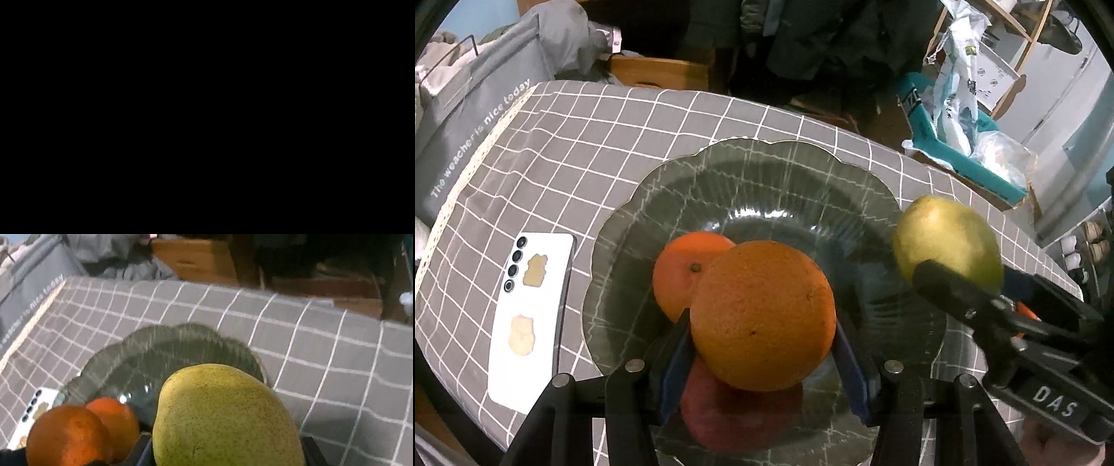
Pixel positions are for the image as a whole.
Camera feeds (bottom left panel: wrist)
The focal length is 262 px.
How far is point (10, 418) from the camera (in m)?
0.309
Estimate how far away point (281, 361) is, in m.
0.237
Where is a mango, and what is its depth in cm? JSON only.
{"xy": [228, 444], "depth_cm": 8.0}
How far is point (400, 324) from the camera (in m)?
0.205
